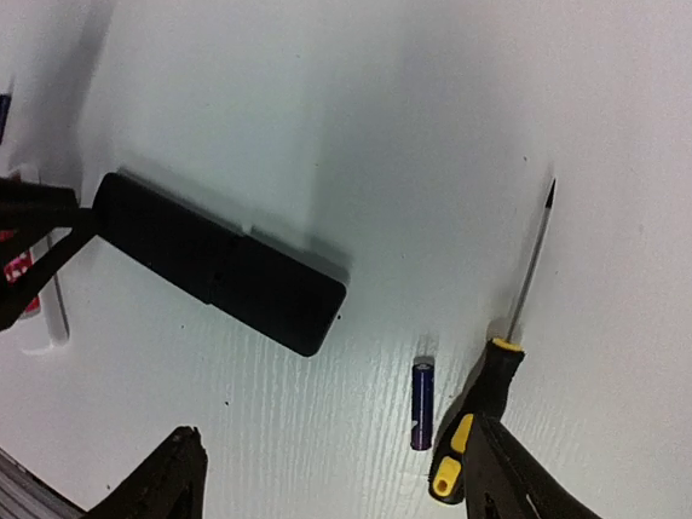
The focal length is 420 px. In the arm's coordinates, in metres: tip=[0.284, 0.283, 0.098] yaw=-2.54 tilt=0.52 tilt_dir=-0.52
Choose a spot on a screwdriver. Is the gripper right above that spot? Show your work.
Screwdriver: pixel (485, 397)
Spot straight below the gripper: (382, 347)
Error right in the picture ≈ 0.048 m
Error up in the picture ≈ -0.018 m
Picture right, in the arm's axes = (cos(yaw), sin(yaw)) = (cos(-2.54), sin(-2.54)) = (-0.824, -0.566)
Picture up, in the arm's axes = (-sin(yaw), cos(yaw)) = (0.566, -0.824)
Move = error right * picture right + error up * picture up = 0.048 * (-0.824, -0.566) + (-0.018) * (0.566, -0.824) = (-0.050, -0.012) m
New position = tip + move = (0.284, 0.283) + (-0.050, -0.012) = (0.234, 0.271) m
Length of the move = sqrt((-0.050)^2 + (-0.012)^2) = 0.051 m
Lined up (within 0.02 m)? 0.051 >= 0.02, so no
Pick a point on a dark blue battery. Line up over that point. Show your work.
Dark blue battery: pixel (424, 369)
Spot straight below the gripper: (382, 347)
Error right in the picture ≈ 0.020 m
Error up in the picture ≈ -0.009 m
Picture right, in the arm's axes = (cos(yaw), sin(yaw)) = (cos(-2.54), sin(-2.54)) = (-0.824, -0.566)
Picture up, in the arm's axes = (-sin(yaw), cos(yaw)) = (0.566, -0.824)
Move = error right * picture right + error up * picture up = 0.020 * (-0.824, -0.566) + (-0.009) * (0.566, -0.824) = (-0.022, -0.004) m
New position = tip + move = (0.284, 0.283) + (-0.022, -0.004) = (0.262, 0.279) m
Length of the move = sqrt((-0.022)^2 + (-0.004)^2) = 0.022 m
Already lined up (within 0.02 m)? 0.022 >= 0.02, so no
